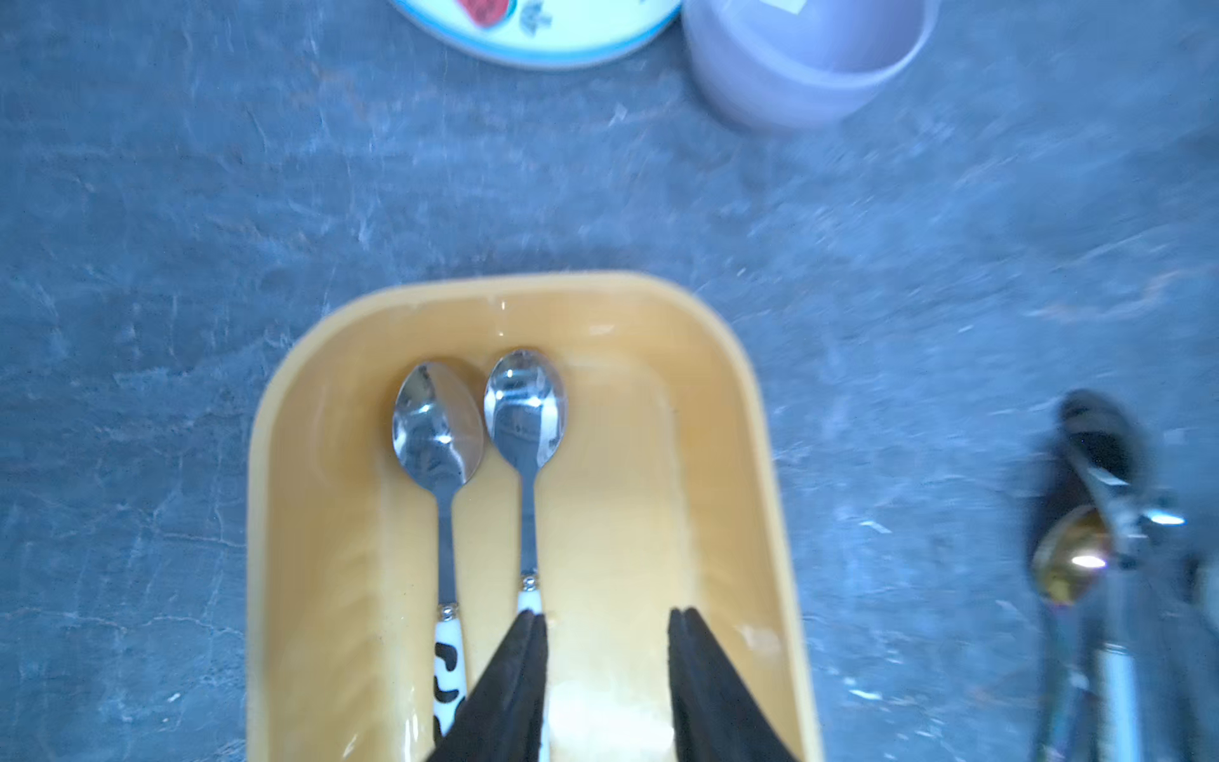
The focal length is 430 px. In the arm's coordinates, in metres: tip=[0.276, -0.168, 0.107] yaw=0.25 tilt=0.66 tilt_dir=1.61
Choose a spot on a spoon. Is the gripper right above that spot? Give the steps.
Spoon: at (438, 427)
Going straight down, the gripper lands at: (571, 544)
Offset right in the picture ≈ -0.058 m
Offset up in the picture ≈ 0.049 m
Picture right, in the arm's axes = (cos(yaw), sin(yaw)) = (cos(0.25), sin(0.25)) = (0.969, 0.247)
Picture up, in the arm's axes = (-sin(yaw), cos(yaw)) = (-0.247, 0.969)
Move = offset right · picture right + offset up · picture up = -0.058 · (0.969, 0.247) + 0.049 · (-0.247, 0.969) = (-0.068, 0.033) m
New position = tip + move = (0.276, -0.168) + (-0.068, 0.033) = (0.208, -0.135) m
Length of the move = √((-0.068)² + 0.033²) = 0.076 m
Lined up (within 0.02 m)? 0.076 ≥ 0.02, so no
